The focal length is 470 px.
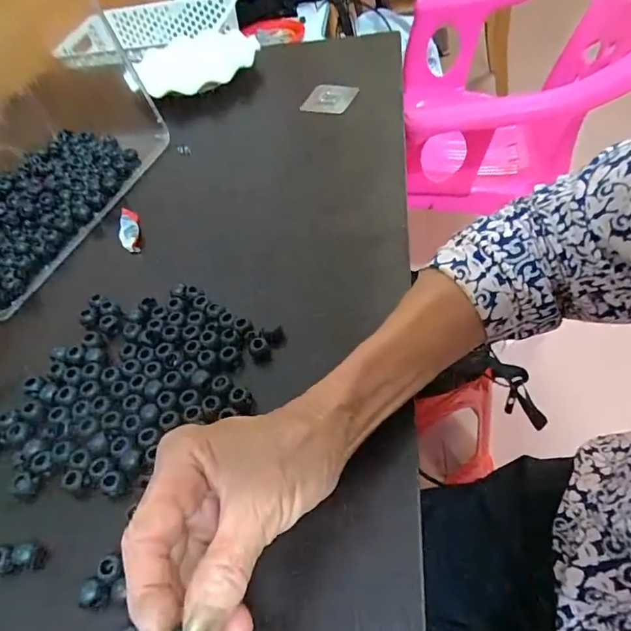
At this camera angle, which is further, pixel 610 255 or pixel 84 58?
pixel 84 58

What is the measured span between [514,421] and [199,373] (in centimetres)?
58.9

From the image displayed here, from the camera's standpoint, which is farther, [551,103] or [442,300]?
[551,103]

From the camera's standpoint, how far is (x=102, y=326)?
38.1cm

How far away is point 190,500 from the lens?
8.52 inches

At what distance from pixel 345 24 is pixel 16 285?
1.19 m

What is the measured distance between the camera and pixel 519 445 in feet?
2.47

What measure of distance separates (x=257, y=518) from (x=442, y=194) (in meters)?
0.87

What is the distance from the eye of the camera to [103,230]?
0.49 m

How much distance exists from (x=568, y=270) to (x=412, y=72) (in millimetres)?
1051

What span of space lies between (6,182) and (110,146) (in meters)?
0.12

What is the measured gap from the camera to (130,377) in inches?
13.38

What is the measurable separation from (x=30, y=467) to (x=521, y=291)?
33.9 centimetres

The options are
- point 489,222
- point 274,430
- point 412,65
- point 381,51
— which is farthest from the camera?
point 412,65

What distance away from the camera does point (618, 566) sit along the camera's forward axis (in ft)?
0.98

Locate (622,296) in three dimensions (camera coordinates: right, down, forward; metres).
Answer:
(0.201, -0.013, 0.308)

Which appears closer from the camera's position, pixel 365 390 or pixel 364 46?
pixel 365 390

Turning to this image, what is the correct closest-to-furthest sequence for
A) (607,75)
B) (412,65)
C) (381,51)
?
(607,75)
(381,51)
(412,65)

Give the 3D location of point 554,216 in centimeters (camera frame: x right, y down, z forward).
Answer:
(15.6, -6.4, 30.7)

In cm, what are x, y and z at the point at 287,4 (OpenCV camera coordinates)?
(-6.9, -77.4, 116.9)

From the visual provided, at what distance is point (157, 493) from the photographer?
0.21m

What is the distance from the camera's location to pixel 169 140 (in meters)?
0.56

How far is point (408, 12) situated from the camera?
1.67 meters
